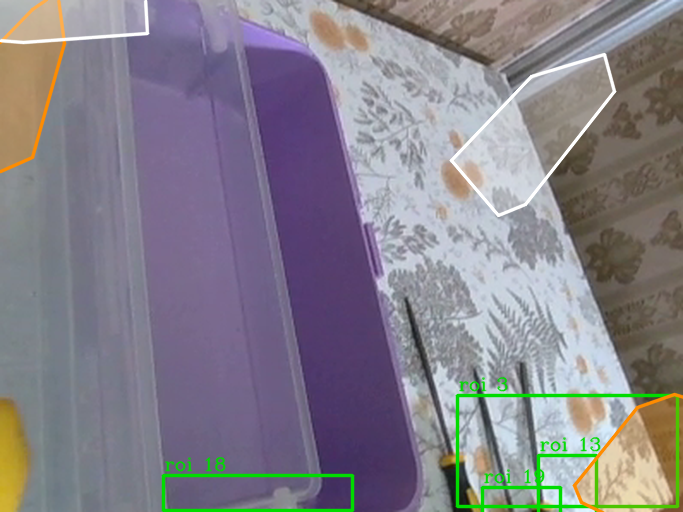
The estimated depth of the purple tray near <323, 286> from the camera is 15 inches.
